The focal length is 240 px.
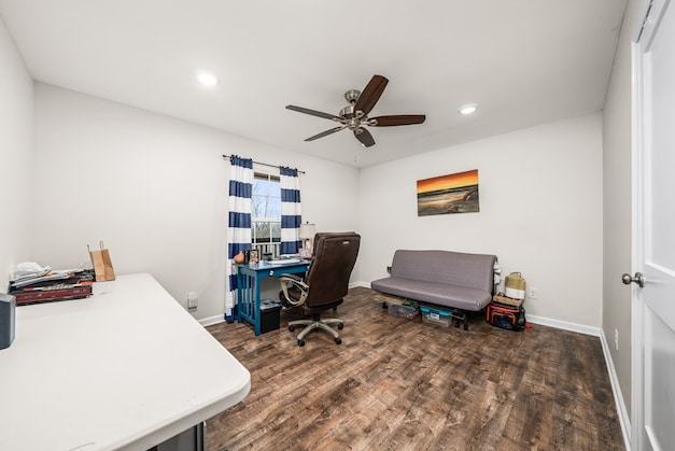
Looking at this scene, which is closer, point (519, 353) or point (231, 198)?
point (519, 353)

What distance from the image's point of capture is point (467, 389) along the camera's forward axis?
70.5 inches

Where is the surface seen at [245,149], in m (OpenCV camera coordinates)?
(-1.27, -1.06, 3.35)

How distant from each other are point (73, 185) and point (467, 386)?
12.4ft

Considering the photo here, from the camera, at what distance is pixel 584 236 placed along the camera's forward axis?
8.91 feet

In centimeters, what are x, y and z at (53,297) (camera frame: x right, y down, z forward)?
(-171, 43, 144)

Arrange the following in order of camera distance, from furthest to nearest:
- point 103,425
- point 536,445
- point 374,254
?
point 374,254 > point 536,445 > point 103,425

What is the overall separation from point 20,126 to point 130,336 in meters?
2.04

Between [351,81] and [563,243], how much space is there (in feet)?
9.82

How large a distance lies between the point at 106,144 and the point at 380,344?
11.1 ft

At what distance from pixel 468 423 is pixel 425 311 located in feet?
5.22

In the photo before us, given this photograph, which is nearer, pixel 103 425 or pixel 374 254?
pixel 103 425

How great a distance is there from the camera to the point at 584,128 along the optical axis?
8.90 feet

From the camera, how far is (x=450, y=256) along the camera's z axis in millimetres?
3533

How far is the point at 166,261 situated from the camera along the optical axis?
8.88 feet

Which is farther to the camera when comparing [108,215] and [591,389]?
[108,215]

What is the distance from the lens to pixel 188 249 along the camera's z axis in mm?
2873

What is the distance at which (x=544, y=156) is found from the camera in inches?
117

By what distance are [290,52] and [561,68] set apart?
214cm

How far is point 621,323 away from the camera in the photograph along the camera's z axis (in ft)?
5.34

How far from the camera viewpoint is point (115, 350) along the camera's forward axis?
848mm

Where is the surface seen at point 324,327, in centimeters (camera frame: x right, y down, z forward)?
(-14, 110, 260)

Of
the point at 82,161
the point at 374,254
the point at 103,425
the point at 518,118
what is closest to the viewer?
the point at 103,425
